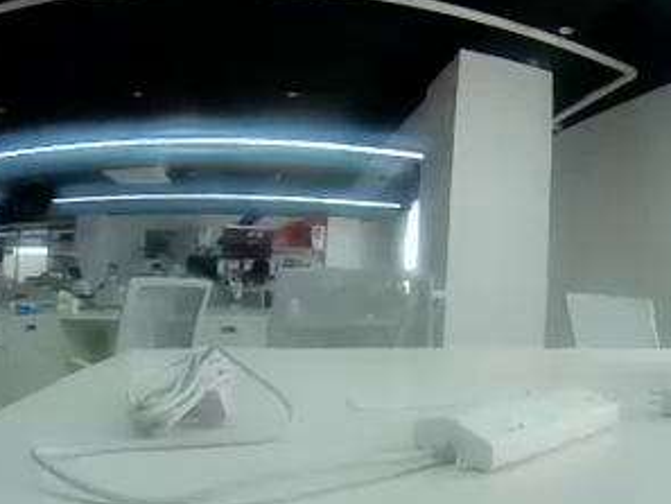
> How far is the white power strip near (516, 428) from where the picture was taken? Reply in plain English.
The distance between the camera and the white power strip near (516, 428) comes out to 0.32 meters.
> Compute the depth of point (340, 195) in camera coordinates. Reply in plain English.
In camera coordinates, point (340, 195) has a depth of 4.97 meters.
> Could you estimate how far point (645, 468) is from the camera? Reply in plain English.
The scene depth at point (645, 468) is 0.27 meters.
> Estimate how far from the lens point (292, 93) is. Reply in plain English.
From the viewpoint of this photo, point (292, 93) is 3.93 meters away.
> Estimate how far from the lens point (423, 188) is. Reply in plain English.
The depth of point (423, 188) is 3.26 meters.
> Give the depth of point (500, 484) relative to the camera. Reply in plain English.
The estimated depth of point (500, 484) from the camera is 0.28 meters.
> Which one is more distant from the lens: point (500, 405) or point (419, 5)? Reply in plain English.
When point (500, 405) and point (419, 5) are compared by camera distance, the farther is point (419, 5).
